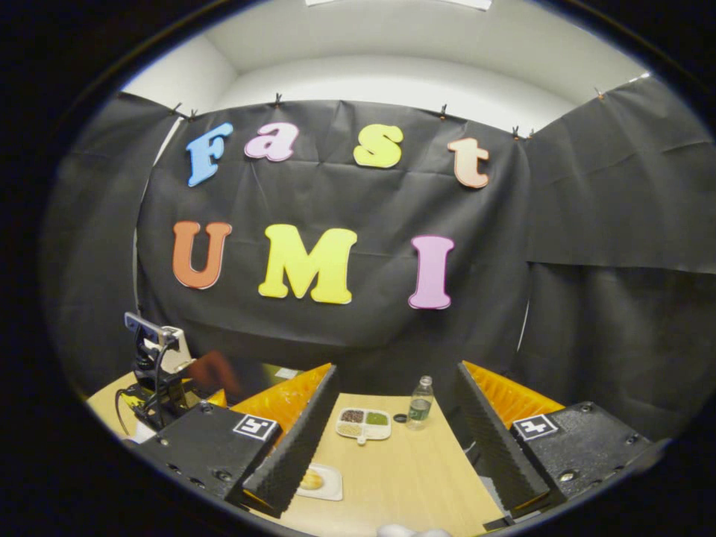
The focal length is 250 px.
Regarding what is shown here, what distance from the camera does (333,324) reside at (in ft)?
2.78

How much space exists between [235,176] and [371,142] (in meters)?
0.62

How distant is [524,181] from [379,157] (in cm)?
70.1

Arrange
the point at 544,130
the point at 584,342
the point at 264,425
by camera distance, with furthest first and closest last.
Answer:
1. the point at 544,130
2. the point at 584,342
3. the point at 264,425

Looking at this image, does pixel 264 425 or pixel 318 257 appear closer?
pixel 264 425

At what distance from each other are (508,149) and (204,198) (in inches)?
57.73

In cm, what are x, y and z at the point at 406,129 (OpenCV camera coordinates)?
(19.7, -74.6, 92.9)

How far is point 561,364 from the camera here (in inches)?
21.67

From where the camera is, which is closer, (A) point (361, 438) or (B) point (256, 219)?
(A) point (361, 438)

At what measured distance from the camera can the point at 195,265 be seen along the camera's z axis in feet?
2.75

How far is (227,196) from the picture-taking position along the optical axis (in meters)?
0.86

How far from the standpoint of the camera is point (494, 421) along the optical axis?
6.6 cm

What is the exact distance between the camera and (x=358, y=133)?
92.0 cm

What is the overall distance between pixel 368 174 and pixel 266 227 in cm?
47.0

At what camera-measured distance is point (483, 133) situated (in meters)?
0.92

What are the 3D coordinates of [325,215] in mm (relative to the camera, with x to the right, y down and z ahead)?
(-129, -228, 894)

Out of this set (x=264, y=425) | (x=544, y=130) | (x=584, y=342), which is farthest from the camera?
(x=544, y=130)

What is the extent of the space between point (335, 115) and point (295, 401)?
1222 millimetres

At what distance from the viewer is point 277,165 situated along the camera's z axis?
34.79 inches

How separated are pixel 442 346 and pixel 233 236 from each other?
3.147 ft

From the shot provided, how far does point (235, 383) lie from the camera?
46.8 centimetres

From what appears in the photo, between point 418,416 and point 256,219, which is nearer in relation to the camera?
point 418,416

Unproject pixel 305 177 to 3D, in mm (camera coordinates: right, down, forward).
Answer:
(-226, -415, 896)
